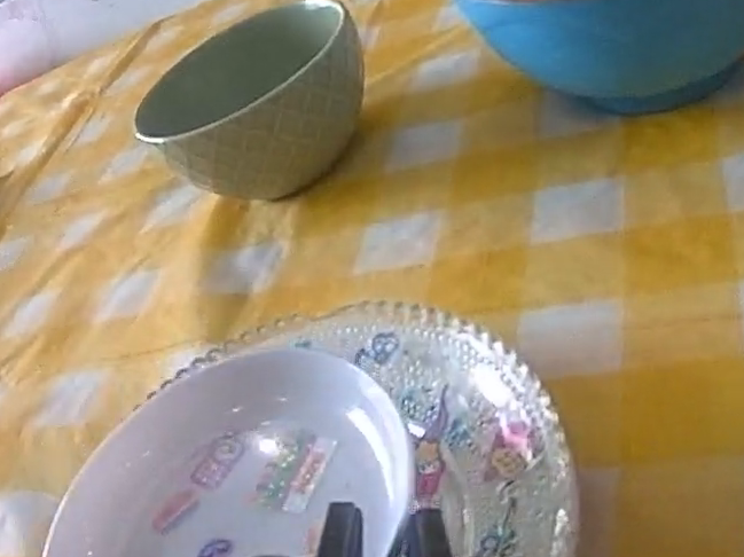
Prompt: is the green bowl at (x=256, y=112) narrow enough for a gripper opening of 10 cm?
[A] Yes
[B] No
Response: [A] Yes

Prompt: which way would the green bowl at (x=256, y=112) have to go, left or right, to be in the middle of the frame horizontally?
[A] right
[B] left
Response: [A] right

